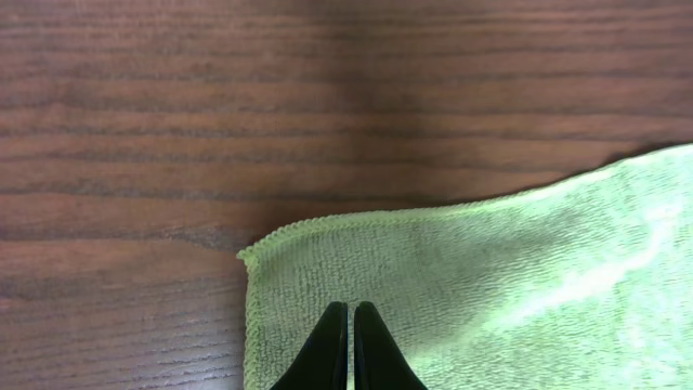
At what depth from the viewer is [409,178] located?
0.137 metres

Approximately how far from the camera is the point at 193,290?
12.2cm

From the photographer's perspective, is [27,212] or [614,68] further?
[614,68]

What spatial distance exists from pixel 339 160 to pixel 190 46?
7.4 cm

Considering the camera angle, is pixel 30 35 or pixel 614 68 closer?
pixel 30 35

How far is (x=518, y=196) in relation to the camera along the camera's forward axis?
140mm

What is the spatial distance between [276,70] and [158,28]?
0.161ft

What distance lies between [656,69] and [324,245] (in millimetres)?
169

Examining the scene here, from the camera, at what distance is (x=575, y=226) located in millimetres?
134

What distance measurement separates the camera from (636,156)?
0.149 meters

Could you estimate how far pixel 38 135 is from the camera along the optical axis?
126 mm

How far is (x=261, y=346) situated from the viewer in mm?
118

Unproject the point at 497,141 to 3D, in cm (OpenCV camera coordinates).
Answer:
(6.0, -2.2, 14.4)

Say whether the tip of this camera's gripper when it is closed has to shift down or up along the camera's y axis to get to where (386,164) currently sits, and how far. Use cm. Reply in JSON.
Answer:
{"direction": "up", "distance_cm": 4.6}

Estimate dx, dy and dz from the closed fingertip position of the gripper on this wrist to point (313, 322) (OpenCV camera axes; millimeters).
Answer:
(-12, 10, 25)

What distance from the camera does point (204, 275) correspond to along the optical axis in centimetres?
12.4

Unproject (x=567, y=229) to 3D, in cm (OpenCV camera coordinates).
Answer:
(8.3, 1.3, 13.4)

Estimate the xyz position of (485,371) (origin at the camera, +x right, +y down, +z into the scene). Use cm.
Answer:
(4.8, 6.2, 12.3)

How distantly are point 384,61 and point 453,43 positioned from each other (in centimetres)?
3.1

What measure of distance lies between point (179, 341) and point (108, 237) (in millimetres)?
44

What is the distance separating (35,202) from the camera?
12.2 cm

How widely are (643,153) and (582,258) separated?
0.061 metres

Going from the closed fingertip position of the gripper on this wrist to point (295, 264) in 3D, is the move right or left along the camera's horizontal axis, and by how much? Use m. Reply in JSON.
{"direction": "left", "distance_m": 0.018}

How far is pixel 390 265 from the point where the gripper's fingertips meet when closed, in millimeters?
36
